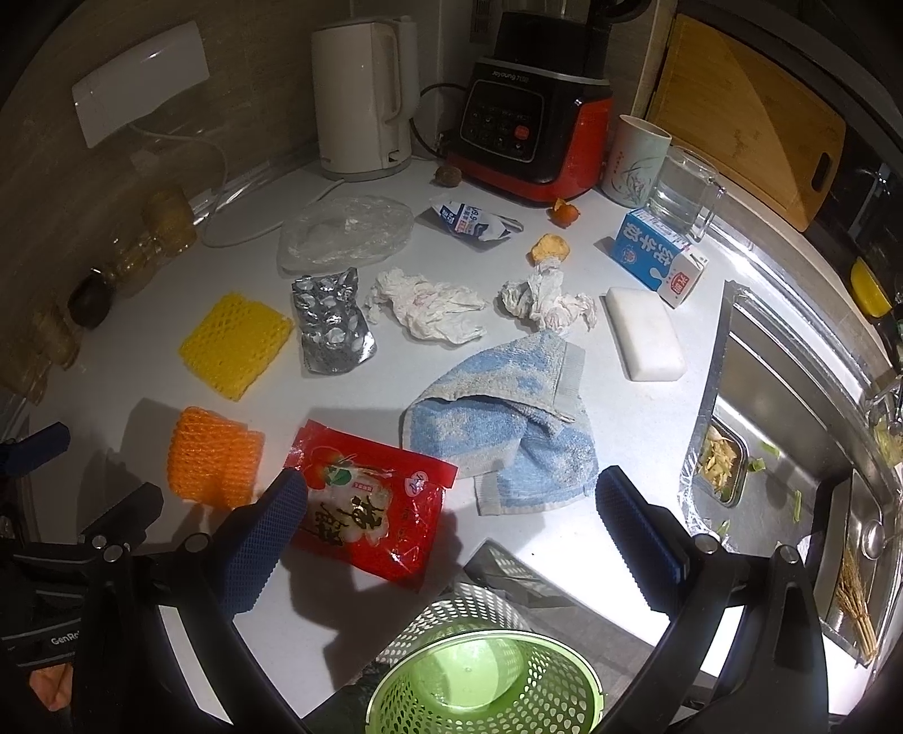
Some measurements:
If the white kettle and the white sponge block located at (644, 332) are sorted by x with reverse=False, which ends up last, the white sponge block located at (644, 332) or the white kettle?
the white sponge block

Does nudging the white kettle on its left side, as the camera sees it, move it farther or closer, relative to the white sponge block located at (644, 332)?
closer

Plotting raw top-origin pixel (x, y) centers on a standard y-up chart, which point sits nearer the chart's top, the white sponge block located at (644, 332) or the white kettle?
the white sponge block

